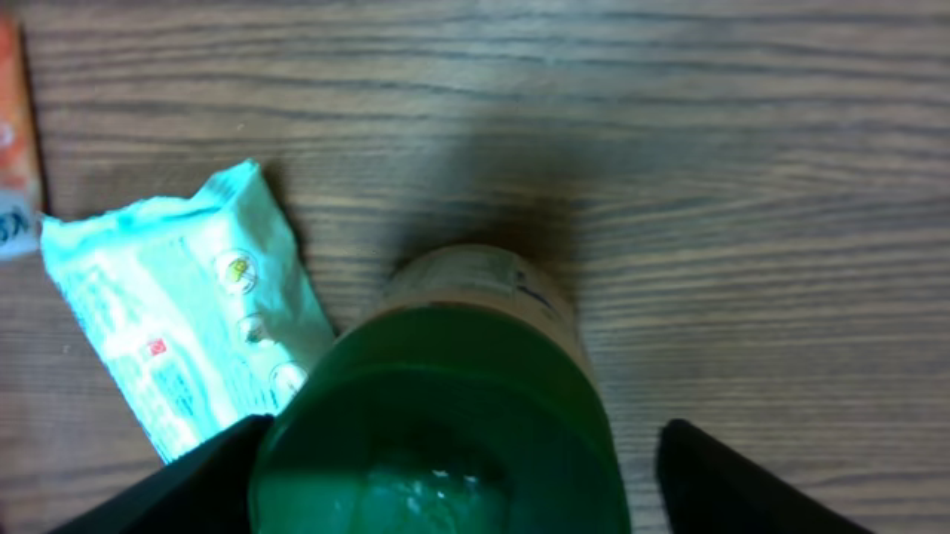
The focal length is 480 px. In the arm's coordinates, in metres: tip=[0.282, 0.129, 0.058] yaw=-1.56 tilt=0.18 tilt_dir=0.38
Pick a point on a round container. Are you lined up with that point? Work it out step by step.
Round container: at (440, 435)
Spot straight below the gripper: (469, 441)
Offset right in the image: about -0.003 m
Offset up in the image: about 0.015 m
Image right, in the arm's axes = (cos(yaw), sin(yaw)) = (cos(-1.56), sin(-1.56)) = (0.011, -1.000)
Image up, in the arm's axes = (-sin(yaw), cos(yaw)) = (1.000, 0.011)
Move = offset right * image right + offset up * image up = -0.003 * (0.011, -1.000) + 0.015 * (1.000, 0.011) = (0.015, 0.003) m
New position = tip + move = (0.282, 0.129) + (0.015, 0.003) = (0.297, 0.132) m
Length of the move = sqrt(0.015^2 + 0.003^2) = 0.015 m
Lined up (within 0.02 m)? 0.015 < 0.02, so yes
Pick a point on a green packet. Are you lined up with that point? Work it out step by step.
Green packet: at (175, 272)
Spot straight below the gripper: (469, 441)
Offset right in the image: about -0.086 m
Offset up in the image: about 0.021 m
Image right, in the arm's axes = (cos(yaw), sin(yaw)) = (cos(-1.56), sin(-1.56)) = (0.011, -1.000)
Image up, in the arm's axes = (-sin(yaw), cos(yaw)) = (1.000, 0.011)
Move = offset right * image right + offset up * image up = -0.086 * (0.011, -1.000) + 0.021 * (1.000, 0.011) = (0.020, 0.086) m
New position = tip + move = (0.282, 0.129) + (0.020, 0.086) = (0.302, 0.215) m
Length of the move = sqrt(0.020^2 + 0.086^2) = 0.088 m
Lined up (within 0.02 m)? 0.088 >= 0.02, so no
